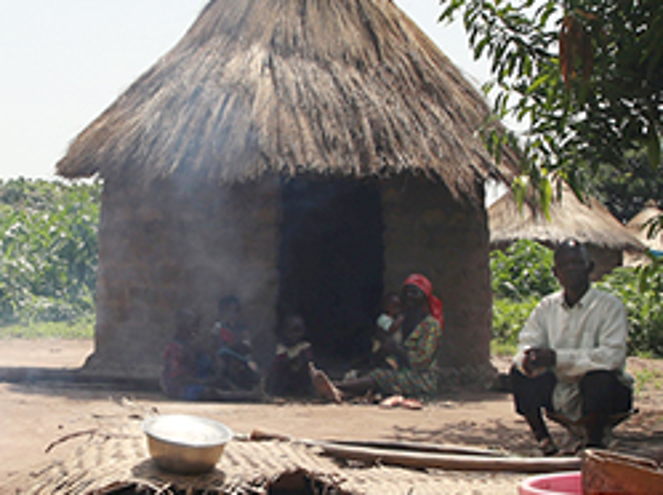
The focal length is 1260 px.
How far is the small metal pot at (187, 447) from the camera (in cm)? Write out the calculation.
Edge pixels: (145, 435), (232, 435)
Real size ≈ 32.8 cm
Apparent size = 232 − 145 = 87 px
Depth = focal length × real size ÷ apparent size = 1260 × 32.8 ÷ 87 = 475.0 cm
